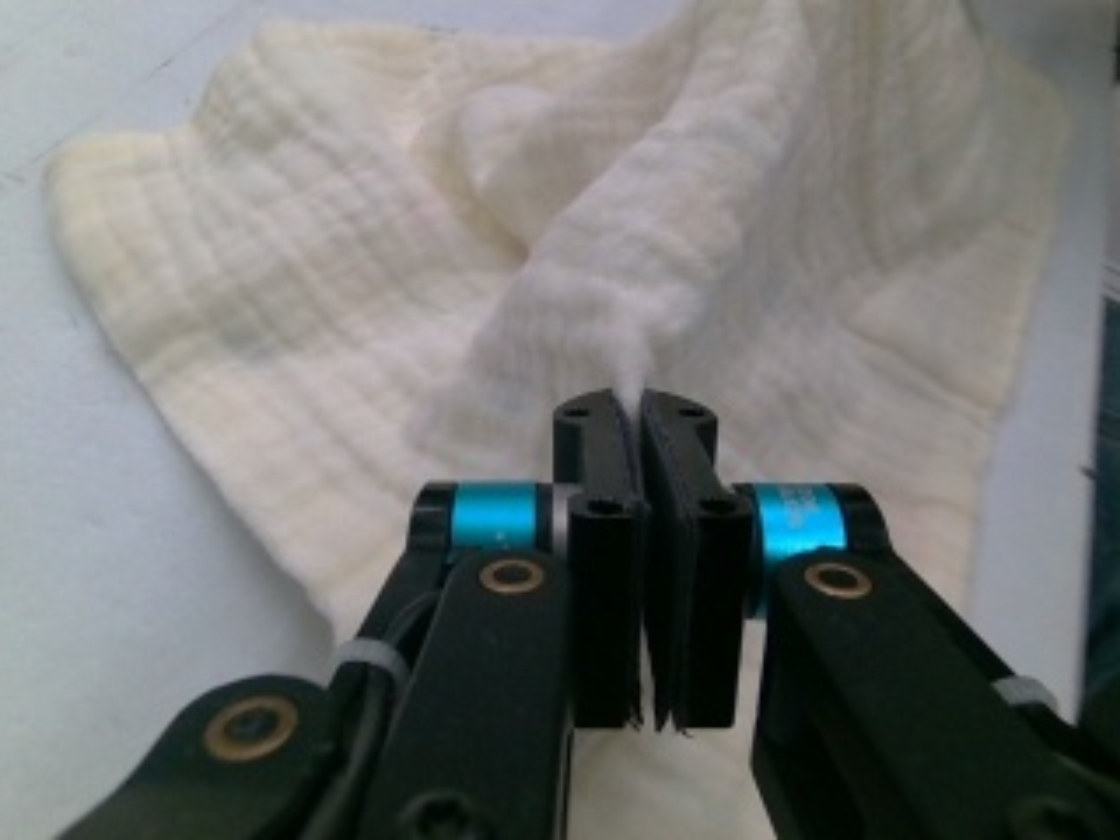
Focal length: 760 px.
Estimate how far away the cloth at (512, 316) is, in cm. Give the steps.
Physical span ≈ 23.6 cm
Endpoints: (113, 337), (1029, 290)
Apparent span = sqrt((1029 - 113)^2 + (337 - 290)^2) = 917 px
Depth = focal length * physical span / apparent span = 760 * 23.6 / 917 = 19.6 cm
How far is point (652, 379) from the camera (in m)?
0.137
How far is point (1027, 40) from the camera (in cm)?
28.1
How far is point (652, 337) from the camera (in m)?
0.135
